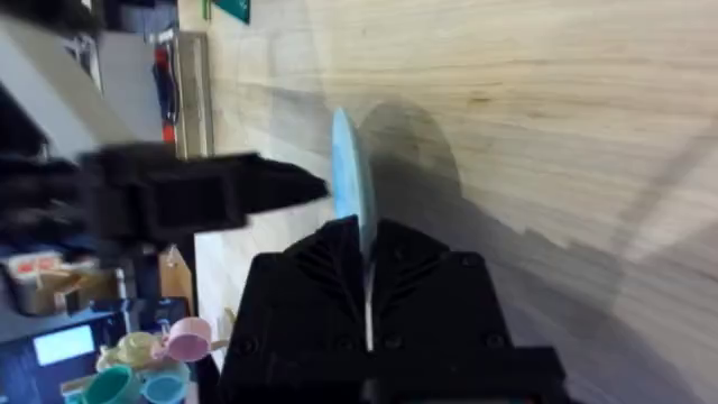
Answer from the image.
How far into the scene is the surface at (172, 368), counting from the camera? 557 mm
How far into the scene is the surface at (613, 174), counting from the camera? 143 mm
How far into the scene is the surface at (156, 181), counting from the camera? 221 mm
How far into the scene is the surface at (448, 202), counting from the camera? 211 mm
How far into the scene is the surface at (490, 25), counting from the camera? 177 mm
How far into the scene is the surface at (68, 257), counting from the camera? 248 mm
